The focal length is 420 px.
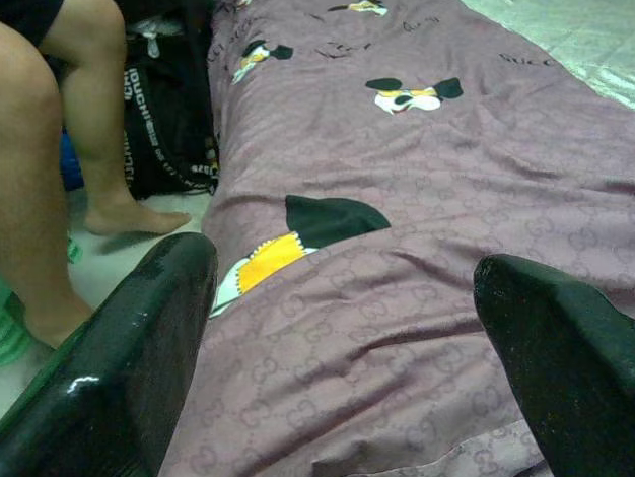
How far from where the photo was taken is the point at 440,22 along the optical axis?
0.818 m

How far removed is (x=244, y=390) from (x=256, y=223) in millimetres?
202

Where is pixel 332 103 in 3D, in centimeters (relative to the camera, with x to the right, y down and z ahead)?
(2.0, -18.5, 56.6)

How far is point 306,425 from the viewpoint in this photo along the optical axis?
204 mm

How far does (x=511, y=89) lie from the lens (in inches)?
22.11

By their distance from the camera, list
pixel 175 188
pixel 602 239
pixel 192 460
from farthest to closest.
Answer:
pixel 175 188
pixel 602 239
pixel 192 460

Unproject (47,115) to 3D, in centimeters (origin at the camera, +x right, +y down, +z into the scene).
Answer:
(-32.6, -14.9, 50.1)

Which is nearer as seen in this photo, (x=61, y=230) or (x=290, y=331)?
(x=290, y=331)

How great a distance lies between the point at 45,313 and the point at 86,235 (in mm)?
385

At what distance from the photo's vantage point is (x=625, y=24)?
2.817 feet

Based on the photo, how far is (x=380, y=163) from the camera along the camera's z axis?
0.441 m

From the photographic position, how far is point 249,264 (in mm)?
361

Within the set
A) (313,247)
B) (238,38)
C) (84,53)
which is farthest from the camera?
(238,38)

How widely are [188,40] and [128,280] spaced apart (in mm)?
1047

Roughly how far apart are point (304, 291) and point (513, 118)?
386 mm

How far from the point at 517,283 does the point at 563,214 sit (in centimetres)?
23.5

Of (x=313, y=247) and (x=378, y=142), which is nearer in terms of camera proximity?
(x=313, y=247)

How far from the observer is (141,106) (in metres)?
0.981

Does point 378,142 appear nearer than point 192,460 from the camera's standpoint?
No

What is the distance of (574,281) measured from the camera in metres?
0.074

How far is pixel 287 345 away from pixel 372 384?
5.2 cm

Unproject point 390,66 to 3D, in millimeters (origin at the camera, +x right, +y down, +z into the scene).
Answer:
(116, -275, 659)

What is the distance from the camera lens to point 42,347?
0.795 m
